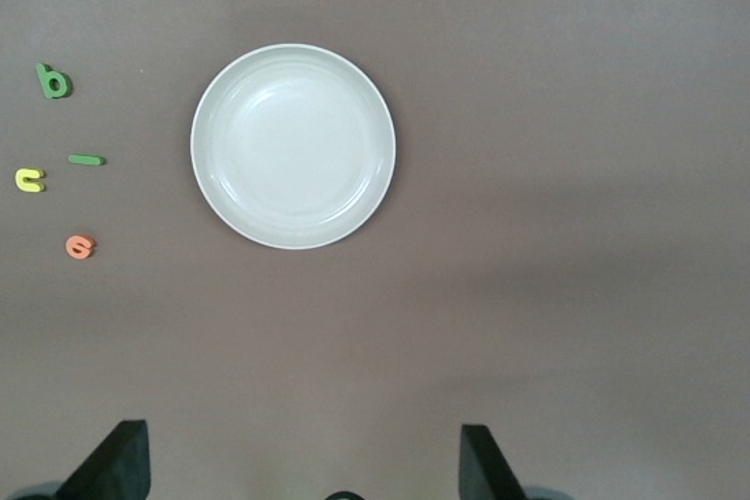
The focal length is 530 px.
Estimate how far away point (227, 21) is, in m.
0.501
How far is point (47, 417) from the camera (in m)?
0.628
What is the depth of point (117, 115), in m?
0.526
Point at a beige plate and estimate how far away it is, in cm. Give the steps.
Location: (293, 147)
Endpoints: (189, 147), (396, 147)
Size in pixels = 396 − 189 = 207 px
Actual size ≈ 20.0 cm
Distance from the camera = focal length × actual size ÷ size in pixels = 530 × 20.0 ÷ 207 = 51.2 cm
